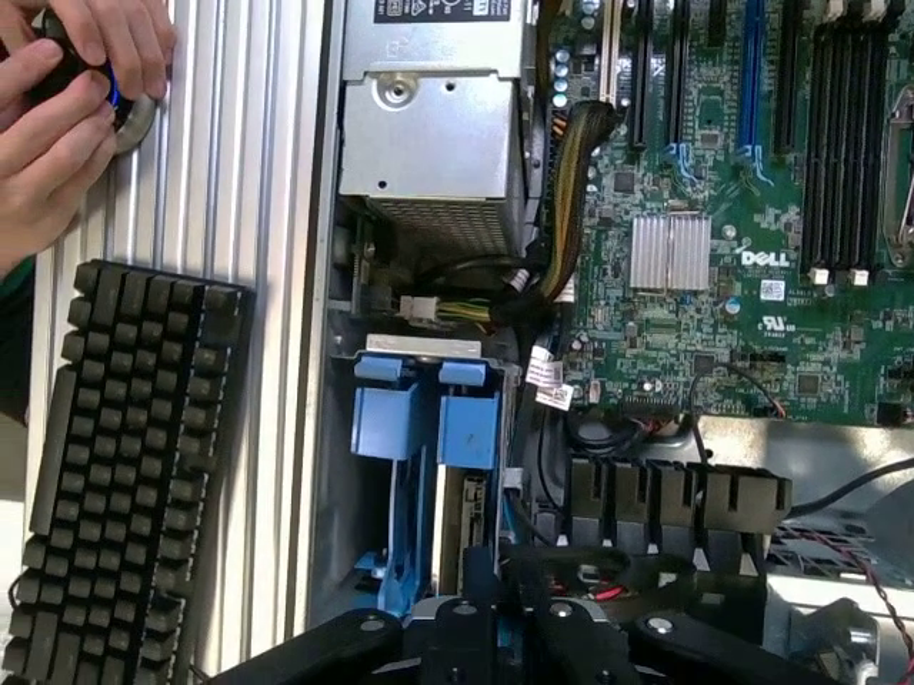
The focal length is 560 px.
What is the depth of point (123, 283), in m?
0.37
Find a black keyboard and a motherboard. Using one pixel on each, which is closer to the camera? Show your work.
Black keyboard: at (147, 391), depth ≈ 36.1 cm
Motherboard: at (747, 213), depth ≈ 32.2 cm
Comparison: 32.2 < 36.1
Closer to the camera: motherboard
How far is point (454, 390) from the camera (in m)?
0.22
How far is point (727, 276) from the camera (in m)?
0.32
